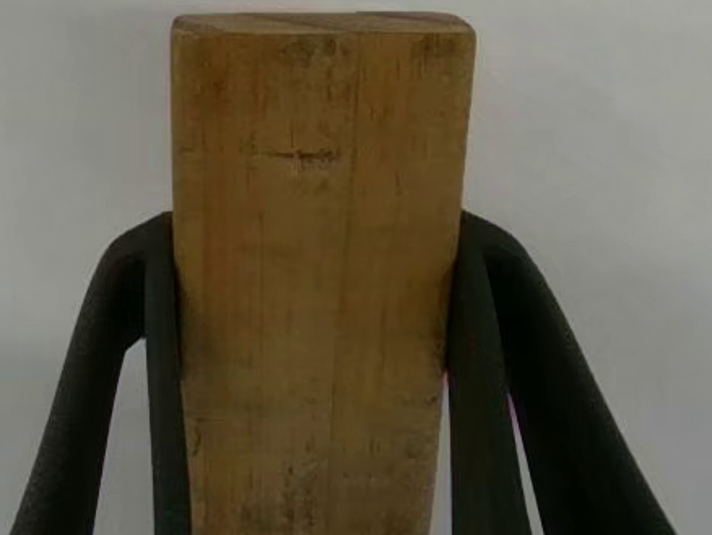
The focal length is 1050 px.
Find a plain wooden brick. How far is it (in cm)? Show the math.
Location: (322, 194)
Edge pixels: (176, 281), (451, 281)
Span in the image = 451 - 176 = 275 px
True span ~ 3.3 cm
Distance from the camera = focal length * true span / span in the image = 1050 * 3.3 / 275 = 12.6 cm
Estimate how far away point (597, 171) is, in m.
0.18
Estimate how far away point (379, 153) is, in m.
0.12
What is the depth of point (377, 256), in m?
0.12
